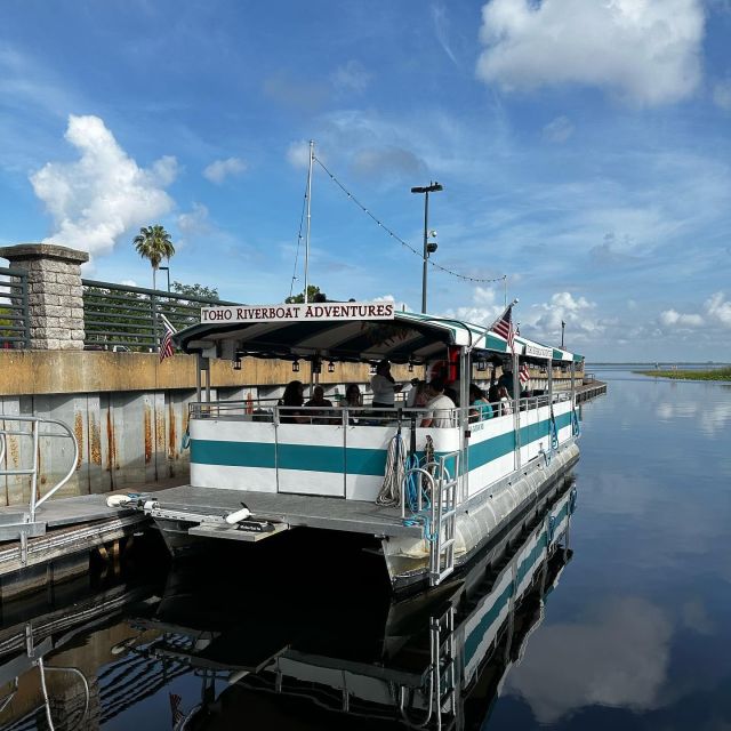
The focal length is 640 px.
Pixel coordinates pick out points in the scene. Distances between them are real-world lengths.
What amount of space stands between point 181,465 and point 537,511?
8.35m

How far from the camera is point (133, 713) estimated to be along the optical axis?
21.5 ft

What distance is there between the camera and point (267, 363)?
17406mm

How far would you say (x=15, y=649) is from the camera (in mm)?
7547

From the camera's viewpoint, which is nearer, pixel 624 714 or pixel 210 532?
pixel 624 714

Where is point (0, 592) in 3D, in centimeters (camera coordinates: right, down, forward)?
(-483, 300, 853)

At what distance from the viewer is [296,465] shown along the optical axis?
9.70 metres

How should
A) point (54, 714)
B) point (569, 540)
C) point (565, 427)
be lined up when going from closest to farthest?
point (54, 714) < point (569, 540) < point (565, 427)

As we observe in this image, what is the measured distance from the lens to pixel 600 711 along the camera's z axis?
6746mm

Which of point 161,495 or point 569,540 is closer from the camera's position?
point 161,495

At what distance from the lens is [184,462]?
14953 mm

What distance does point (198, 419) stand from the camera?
10375 millimetres

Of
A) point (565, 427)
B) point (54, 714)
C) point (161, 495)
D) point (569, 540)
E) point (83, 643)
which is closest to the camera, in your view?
point (54, 714)

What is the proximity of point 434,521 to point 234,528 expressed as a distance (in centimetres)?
256

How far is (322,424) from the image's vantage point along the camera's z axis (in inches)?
390

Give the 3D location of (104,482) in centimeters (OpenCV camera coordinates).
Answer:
(-513, 230, 1266)

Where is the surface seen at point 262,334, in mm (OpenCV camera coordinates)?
(-1772, -538, 11039)

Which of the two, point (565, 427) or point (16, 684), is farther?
point (565, 427)

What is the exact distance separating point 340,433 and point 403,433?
3.30 feet

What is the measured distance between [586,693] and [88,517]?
7258 millimetres

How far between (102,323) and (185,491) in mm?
5317

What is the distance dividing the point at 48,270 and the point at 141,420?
141 inches

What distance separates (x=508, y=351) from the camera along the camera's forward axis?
1084cm
